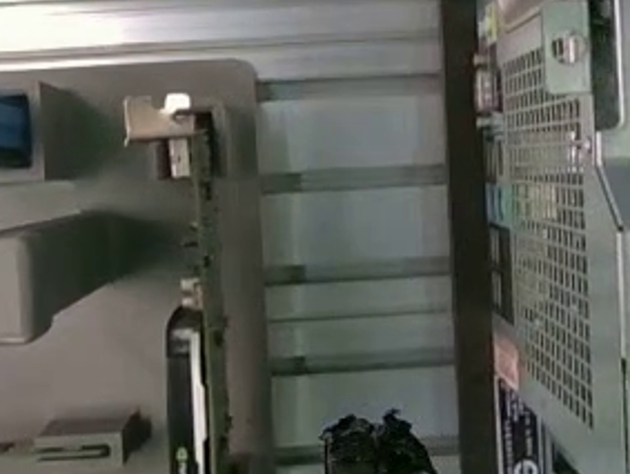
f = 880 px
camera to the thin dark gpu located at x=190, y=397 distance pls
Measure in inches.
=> About 11.9 in.
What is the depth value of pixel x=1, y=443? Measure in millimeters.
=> Maybe 369 mm.
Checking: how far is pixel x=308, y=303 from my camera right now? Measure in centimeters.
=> Pixel x=308, y=303 sits about 38.4 cm away.
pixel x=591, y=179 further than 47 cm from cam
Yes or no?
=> no
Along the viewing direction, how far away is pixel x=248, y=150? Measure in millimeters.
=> 371 mm, roughly.
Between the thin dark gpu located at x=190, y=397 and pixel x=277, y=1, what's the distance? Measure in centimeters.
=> It's about 17.2 cm.
